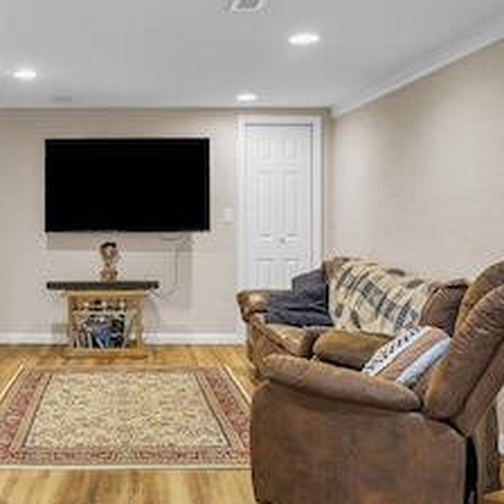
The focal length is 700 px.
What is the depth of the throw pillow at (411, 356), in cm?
280.7
